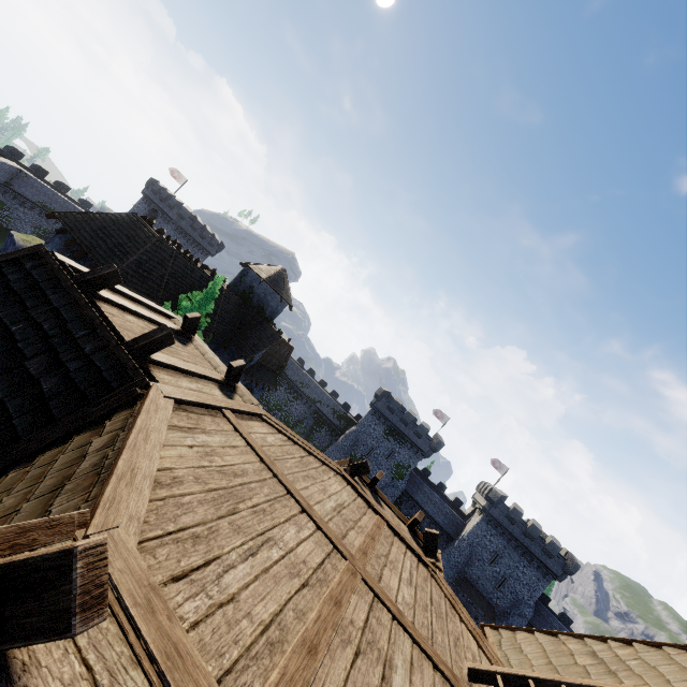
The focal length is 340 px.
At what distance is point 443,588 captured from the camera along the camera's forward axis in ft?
20.0

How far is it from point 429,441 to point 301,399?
21.6m

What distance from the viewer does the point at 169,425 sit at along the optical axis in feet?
12.1

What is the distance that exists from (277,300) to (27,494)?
30.3 m

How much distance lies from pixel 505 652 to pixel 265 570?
17.9 feet

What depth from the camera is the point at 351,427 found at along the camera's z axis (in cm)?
5353

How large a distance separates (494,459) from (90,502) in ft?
194

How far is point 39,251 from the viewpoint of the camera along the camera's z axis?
489 centimetres

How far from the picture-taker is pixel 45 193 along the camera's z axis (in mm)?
43281

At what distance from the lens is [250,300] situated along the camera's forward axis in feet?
103

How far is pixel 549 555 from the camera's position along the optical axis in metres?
40.9

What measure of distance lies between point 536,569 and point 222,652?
52.5 metres

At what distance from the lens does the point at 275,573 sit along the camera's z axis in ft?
9.81

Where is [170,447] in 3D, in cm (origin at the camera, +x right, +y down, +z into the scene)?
(-170, 102, 337)

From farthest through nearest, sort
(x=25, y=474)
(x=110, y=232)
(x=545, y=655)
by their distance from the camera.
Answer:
(x=110, y=232)
(x=545, y=655)
(x=25, y=474)

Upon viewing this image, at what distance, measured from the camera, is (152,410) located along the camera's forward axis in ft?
11.6

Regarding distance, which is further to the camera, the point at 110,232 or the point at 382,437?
the point at 382,437

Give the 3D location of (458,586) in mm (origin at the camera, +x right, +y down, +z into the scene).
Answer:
(14067, 29640, 41875)

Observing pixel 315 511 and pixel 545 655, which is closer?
pixel 315 511

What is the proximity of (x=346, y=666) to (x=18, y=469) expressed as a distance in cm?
324

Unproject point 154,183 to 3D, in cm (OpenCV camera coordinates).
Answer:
(-3203, -2713, 5806)

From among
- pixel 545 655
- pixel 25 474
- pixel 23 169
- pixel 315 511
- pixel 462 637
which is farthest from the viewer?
pixel 23 169

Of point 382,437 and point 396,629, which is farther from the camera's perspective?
point 382,437
